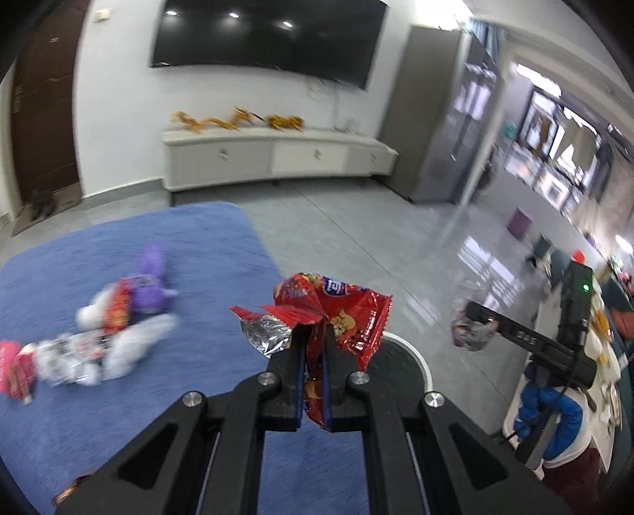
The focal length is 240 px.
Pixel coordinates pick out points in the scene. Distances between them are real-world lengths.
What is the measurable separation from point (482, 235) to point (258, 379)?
265.0 cm

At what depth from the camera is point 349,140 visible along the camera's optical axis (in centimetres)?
162.1

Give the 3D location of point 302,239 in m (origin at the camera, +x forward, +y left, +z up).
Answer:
(1.246, 0.055, 0.144)

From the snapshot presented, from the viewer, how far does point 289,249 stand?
3.780 ft

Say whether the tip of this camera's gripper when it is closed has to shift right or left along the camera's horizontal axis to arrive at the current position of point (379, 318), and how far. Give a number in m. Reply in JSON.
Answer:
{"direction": "right", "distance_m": 0.039}

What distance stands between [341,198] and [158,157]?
1.315m

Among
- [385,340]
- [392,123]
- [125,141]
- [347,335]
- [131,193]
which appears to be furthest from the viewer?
[392,123]

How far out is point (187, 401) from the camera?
0.061 m

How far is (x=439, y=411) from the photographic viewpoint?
60 mm

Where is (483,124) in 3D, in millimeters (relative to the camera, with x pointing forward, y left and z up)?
(1820, -1860, 1555)

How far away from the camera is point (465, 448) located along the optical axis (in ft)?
0.152

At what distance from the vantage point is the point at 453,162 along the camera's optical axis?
1975mm

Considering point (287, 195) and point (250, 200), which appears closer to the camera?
point (250, 200)

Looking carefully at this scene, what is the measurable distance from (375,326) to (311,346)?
0.043 meters

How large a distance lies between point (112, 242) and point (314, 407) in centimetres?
40.0

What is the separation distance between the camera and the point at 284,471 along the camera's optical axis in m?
0.157

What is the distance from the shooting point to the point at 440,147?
172.3 cm

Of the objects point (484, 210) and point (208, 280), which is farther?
point (484, 210)

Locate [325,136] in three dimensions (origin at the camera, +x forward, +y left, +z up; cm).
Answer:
(151.5, -8.2, 90.6)

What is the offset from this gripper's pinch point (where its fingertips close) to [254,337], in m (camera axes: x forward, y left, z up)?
(0.008, 0.035, -0.007)

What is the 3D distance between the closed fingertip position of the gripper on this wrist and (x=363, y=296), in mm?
34

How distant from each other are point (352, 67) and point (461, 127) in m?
1.151

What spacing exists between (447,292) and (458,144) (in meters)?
1.625

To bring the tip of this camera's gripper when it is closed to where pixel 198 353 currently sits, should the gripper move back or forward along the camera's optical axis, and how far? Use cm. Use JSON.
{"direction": "forward", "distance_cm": 9.5}

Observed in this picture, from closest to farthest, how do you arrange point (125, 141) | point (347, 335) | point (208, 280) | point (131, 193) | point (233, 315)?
point (347, 335) → point (233, 315) → point (208, 280) → point (125, 141) → point (131, 193)

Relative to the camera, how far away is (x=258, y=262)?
0.347m

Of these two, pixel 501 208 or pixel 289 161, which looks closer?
pixel 289 161
